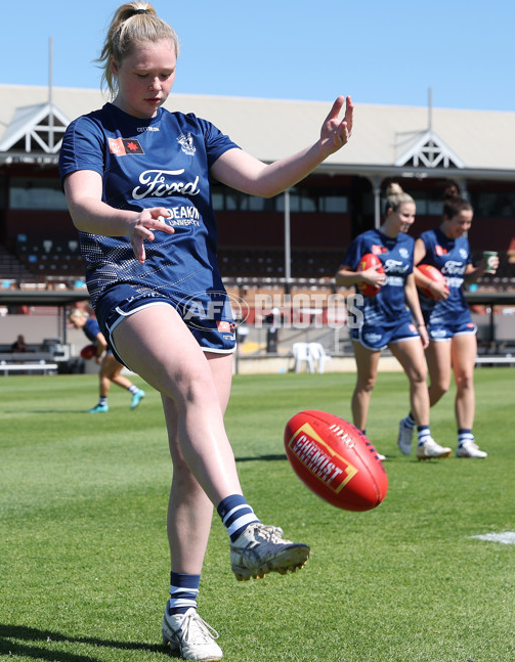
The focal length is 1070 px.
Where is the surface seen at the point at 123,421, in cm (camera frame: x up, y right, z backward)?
(-131, -195, -1559)

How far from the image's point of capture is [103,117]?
4118mm

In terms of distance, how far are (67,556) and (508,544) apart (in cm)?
248

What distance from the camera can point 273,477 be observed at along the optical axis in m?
9.27

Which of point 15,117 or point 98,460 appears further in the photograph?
point 15,117

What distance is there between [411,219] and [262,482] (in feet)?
9.20

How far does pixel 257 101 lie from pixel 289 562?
51682 millimetres

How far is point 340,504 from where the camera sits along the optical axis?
13.9ft

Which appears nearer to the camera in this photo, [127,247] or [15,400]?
[127,247]

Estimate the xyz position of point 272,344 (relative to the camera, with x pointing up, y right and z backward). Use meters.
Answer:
(-0.48, 0.55, -38.32)

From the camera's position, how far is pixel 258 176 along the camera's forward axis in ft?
13.5

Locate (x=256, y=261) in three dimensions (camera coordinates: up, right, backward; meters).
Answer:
(3.26, -0.05, -50.02)

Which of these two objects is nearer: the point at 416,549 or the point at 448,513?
the point at 416,549

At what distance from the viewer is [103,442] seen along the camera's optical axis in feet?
40.8

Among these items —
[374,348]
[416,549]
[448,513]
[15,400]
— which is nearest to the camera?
[416,549]

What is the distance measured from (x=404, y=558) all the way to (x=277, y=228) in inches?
1860

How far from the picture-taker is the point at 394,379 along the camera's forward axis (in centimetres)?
2983

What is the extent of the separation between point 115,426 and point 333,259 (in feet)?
123

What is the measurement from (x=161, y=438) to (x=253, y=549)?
960 centimetres

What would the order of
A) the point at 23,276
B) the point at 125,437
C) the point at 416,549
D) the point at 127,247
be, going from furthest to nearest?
1. the point at 23,276
2. the point at 125,437
3. the point at 416,549
4. the point at 127,247

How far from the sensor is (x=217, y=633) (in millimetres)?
4118

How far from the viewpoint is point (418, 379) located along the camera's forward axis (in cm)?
1019

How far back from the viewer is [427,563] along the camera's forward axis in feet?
18.3
